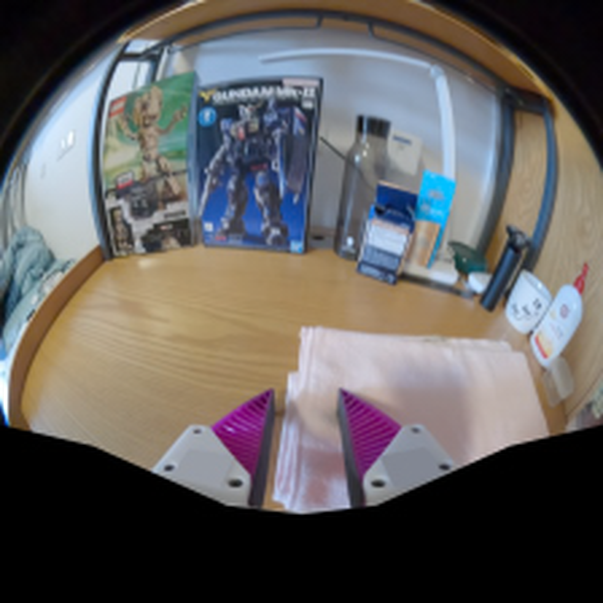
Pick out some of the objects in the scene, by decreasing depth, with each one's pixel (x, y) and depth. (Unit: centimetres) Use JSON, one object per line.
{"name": "dark blue small box", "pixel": [388, 230], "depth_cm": 31.0}
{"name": "clear glass bottle", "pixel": [367, 157], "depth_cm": 30.3}
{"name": "light blue package", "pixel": [434, 197], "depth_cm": 29.6}
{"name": "blue Gundam model box", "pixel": [257, 141], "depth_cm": 27.9}
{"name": "pink folded cloth", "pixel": [477, 399], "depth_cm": 19.3}

